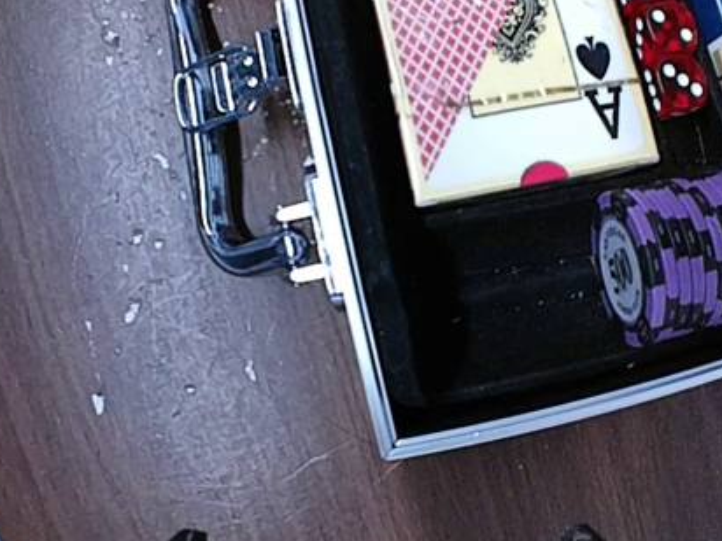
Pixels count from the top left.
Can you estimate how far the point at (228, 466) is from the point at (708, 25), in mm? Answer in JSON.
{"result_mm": 194}

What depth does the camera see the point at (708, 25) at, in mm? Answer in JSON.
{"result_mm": 141}

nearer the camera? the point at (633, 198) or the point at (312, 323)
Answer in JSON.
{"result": "point at (633, 198)"}

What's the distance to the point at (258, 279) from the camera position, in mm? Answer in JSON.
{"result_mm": 168}

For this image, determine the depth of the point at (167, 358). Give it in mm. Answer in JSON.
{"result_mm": 172}

